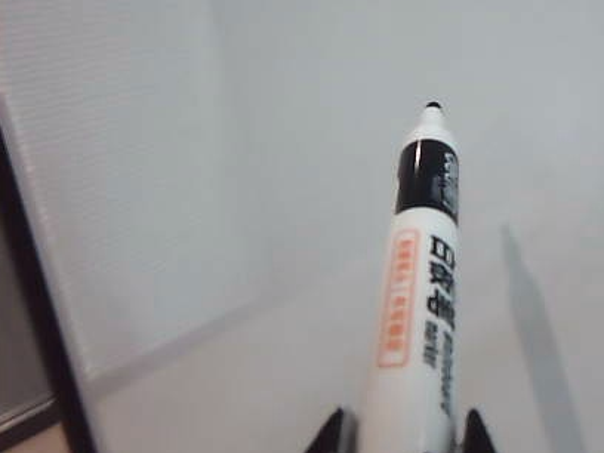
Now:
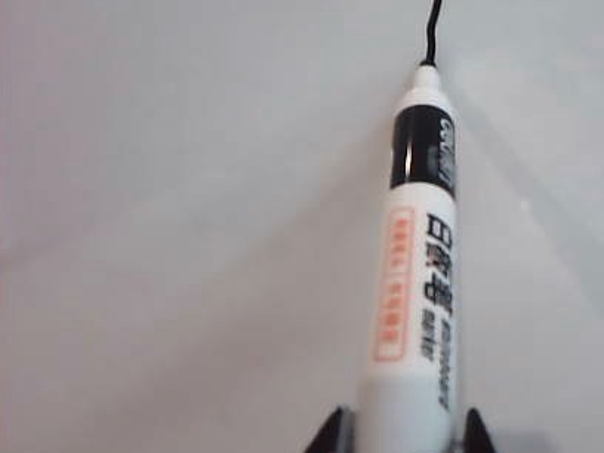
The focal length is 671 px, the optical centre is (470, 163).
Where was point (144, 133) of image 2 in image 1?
[361, 207]
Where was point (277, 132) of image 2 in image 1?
hidden
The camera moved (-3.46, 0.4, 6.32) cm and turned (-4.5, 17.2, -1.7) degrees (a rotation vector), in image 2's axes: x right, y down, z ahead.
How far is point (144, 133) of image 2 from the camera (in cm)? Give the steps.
Same point in image 1: (361, 207)
Lens distortion: small
Corrected for the turn = (361, 207) rotated by (4.5, -17.2, 1.7) degrees = (136, 149)
Shift in y = 149 - 133 = 16 px
Pixels from centre = 149 - 163 = -14 px
Depth = (focal length × move down - pixels from centre × move ahead) / shift = (671 × 0.4 - (-14) × 6.32) / 16 = (268.4 - (-88.48)) / 16 = 356.88 / 16 = 22.3 cm
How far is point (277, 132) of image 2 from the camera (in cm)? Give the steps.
Same point in image 1: hidden, so can't triangulate
Depth by eye ≈ 20.9 cm
